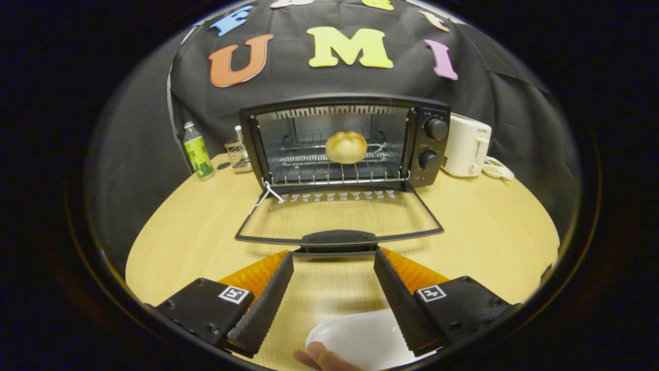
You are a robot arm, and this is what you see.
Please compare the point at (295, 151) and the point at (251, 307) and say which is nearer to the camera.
The point at (251, 307).
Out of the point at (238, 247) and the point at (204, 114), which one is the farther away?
The point at (204, 114).
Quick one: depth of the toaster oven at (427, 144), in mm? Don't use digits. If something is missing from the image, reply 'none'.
Two hundred thirty millimetres.
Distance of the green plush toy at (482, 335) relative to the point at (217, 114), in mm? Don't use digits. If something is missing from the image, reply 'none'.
none
